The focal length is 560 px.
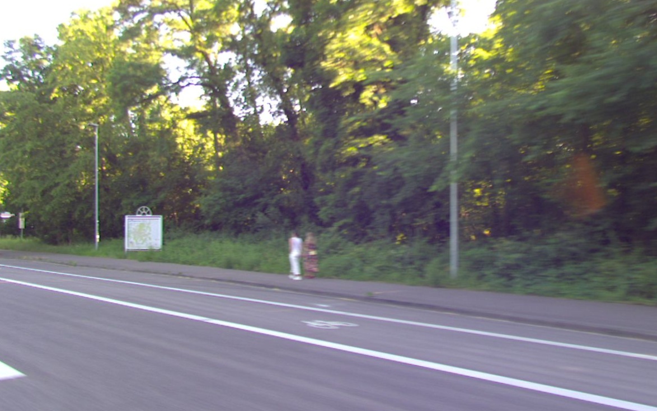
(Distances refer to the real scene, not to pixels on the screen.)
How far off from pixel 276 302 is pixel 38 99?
135 feet

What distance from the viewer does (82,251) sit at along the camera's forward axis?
128ft

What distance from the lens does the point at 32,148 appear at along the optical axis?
39698 mm

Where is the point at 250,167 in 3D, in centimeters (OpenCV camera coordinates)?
(-469, -223, 3411)

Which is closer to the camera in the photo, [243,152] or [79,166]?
[243,152]

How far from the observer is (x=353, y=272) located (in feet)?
61.8

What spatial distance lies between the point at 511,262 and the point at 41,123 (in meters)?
37.5

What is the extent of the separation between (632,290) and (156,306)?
34.5 ft

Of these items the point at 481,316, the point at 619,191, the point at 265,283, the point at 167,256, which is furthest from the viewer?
the point at 167,256

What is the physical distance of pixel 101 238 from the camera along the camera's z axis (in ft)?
152

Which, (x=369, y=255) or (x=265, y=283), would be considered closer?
(x=265, y=283)

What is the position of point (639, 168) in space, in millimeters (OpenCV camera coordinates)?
(7151, -833, 12603)

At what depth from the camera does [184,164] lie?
1617 inches

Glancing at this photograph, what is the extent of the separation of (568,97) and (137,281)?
15350 millimetres

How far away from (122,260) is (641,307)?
29.1 m

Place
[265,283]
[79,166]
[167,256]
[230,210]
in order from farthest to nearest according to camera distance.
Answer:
[79,166] > [230,210] > [167,256] > [265,283]

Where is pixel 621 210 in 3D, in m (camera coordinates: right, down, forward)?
(7.48, 0.12, 13.98)

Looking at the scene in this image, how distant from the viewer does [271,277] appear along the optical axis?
20602 mm

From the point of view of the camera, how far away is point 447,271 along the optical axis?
1655cm

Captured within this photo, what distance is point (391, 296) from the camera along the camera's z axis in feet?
45.2

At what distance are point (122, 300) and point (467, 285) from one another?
346 inches

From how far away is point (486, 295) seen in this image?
13.7m

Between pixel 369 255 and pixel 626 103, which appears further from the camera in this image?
pixel 369 255
